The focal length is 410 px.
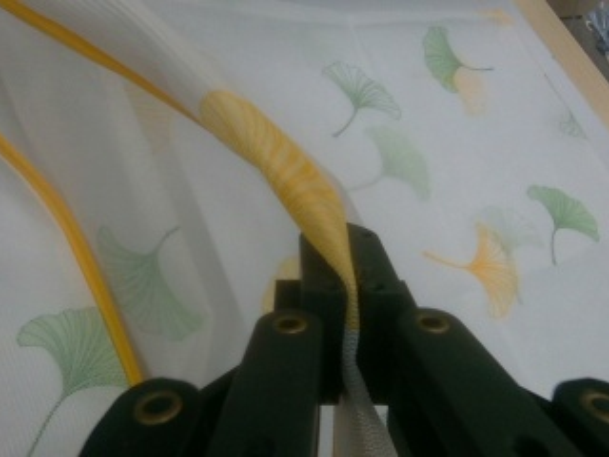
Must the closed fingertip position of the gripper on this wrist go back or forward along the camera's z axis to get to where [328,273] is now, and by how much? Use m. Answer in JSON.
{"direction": "back", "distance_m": 0.024}

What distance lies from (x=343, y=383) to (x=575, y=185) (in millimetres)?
273

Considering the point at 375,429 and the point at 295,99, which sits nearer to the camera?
the point at 375,429

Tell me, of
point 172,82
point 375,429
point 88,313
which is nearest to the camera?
point 375,429

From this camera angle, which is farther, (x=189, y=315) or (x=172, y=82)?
(x=189, y=315)

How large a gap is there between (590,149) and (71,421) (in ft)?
1.163

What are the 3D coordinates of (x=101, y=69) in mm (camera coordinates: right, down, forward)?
(-99, -77, 197)

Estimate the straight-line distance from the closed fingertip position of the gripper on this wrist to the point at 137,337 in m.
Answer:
0.087

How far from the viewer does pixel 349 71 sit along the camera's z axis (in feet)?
0.831

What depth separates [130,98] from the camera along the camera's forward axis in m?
0.196

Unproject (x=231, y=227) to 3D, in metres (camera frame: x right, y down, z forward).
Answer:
(-0.033, 0.000, 0.187)

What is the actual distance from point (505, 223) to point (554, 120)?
4.54 inches

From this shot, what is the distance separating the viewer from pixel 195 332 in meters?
0.162

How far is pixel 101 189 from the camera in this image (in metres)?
0.173

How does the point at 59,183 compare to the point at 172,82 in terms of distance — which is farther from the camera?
the point at 59,183

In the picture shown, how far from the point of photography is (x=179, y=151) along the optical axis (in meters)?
0.194

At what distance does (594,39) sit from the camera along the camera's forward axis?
5.665ft

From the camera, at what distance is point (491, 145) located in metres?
0.269

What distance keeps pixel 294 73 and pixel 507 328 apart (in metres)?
0.181

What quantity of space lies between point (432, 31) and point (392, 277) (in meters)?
0.270

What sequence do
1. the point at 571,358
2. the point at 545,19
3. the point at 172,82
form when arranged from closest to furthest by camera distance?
the point at 172,82 < the point at 571,358 < the point at 545,19

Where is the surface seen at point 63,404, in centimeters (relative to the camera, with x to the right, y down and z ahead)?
(-8.2, 6.0, 13.8)

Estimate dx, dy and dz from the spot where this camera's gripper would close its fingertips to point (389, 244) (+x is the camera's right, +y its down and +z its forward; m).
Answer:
(0.037, 0.000, 0.100)

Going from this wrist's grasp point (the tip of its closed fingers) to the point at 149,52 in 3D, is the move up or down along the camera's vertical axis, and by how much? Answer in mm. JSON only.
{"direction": "up", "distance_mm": 60}

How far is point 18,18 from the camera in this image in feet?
0.625

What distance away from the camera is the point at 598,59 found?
1664 mm
